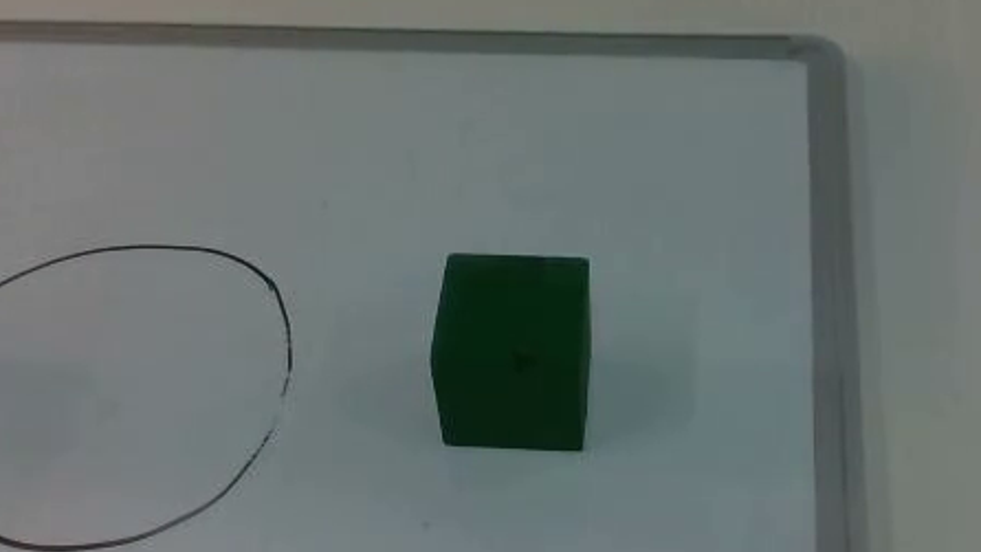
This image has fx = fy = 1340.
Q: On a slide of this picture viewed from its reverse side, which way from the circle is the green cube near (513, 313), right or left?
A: Left.
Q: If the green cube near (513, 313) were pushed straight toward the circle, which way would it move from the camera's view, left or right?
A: Left.
